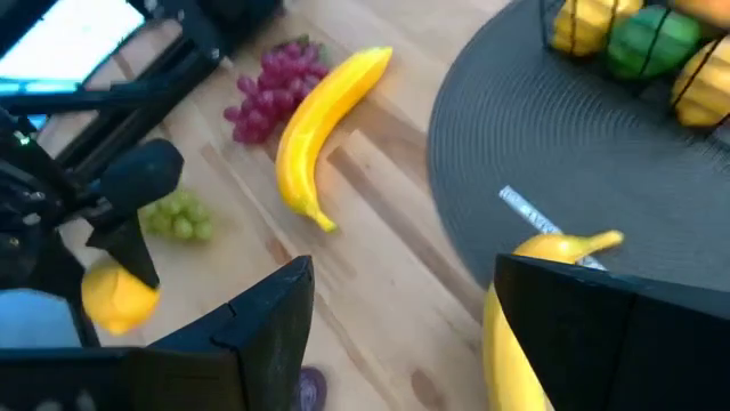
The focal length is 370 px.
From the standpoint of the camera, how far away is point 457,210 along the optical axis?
318mm

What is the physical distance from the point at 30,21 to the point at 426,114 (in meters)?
0.71

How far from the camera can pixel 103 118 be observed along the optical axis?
18.83 inches

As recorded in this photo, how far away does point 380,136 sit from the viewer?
36.5cm

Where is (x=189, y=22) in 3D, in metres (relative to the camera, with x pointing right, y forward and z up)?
(-0.226, 0.452, 0.228)

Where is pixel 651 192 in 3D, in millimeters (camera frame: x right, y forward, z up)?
(211, 277, 11)

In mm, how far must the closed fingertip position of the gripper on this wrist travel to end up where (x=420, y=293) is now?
207

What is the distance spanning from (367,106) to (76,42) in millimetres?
539

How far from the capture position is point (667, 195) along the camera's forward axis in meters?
0.27

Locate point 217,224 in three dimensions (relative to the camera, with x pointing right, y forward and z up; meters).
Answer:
(-0.167, 0.396, -0.019)

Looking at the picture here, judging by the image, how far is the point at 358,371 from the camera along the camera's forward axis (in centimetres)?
30.4

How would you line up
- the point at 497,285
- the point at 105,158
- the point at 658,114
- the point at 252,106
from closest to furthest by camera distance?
the point at 497,285 < the point at 658,114 < the point at 252,106 < the point at 105,158

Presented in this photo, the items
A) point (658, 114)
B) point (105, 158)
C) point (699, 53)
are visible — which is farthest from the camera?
point (105, 158)

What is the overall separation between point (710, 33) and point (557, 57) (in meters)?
0.10

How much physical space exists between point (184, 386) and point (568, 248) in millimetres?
262

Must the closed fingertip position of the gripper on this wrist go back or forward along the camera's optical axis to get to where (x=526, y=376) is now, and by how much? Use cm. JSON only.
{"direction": "forward", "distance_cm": 12.4}

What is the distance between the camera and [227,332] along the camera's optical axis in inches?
2.39

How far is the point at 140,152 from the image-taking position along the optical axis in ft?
0.76

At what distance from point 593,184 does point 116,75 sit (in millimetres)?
625

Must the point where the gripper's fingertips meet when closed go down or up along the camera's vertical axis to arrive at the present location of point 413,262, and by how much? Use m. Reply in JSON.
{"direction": "down", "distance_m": 0.029}

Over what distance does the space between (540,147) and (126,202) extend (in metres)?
0.32

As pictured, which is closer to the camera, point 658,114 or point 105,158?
point 658,114

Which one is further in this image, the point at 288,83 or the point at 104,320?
the point at 288,83

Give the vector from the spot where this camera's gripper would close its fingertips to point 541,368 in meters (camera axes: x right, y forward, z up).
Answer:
(0.028, -0.025, -0.019)

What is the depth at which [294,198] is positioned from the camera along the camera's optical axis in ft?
1.13

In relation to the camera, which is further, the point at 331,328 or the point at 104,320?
the point at 331,328

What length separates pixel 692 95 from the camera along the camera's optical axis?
0.834 feet
